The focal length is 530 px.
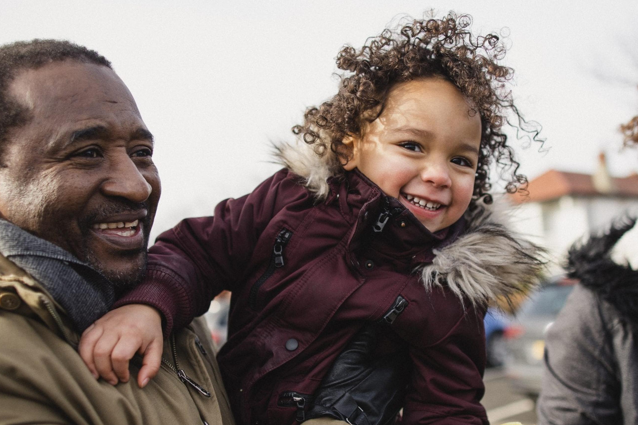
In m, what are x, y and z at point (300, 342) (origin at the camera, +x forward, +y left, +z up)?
(1.85, 0.06, -0.46)

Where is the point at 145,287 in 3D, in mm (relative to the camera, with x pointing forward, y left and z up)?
(1708, 541, -238)

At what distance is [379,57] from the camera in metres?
2.32

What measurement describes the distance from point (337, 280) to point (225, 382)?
0.59 m

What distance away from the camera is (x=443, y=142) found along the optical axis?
6.70 ft

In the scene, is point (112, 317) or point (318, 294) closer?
point (112, 317)

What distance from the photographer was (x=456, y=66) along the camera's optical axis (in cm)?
215

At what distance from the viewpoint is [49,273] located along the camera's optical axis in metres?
1.41

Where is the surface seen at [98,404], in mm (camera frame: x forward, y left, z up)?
(1312, 531, -469)

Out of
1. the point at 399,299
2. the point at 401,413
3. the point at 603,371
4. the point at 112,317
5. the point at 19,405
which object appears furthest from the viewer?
the point at 401,413

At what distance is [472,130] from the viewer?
210 cm

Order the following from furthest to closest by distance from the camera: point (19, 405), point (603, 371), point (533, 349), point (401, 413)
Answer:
point (533, 349) > point (401, 413) > point (603, 371) > point (19, 405)

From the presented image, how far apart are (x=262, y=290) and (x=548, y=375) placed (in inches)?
59.4

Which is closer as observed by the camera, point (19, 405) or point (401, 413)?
point (19, 405)

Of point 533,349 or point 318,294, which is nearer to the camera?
point 318,294

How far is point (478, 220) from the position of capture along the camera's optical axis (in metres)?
2.18

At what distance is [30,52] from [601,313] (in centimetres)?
244

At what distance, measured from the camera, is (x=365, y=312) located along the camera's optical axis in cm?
184

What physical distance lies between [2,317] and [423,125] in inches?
58.9

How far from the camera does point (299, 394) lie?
1.77m

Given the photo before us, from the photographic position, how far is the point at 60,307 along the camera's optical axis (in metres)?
1.41

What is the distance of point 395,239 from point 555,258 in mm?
713

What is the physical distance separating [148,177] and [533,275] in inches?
57.9
